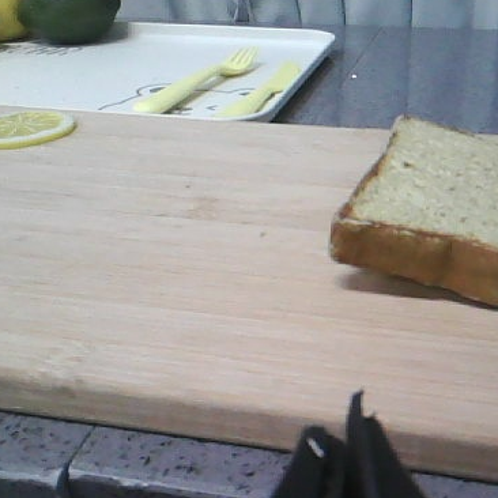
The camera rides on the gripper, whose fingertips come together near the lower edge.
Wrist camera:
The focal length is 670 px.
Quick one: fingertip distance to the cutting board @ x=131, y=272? about 0.165 m
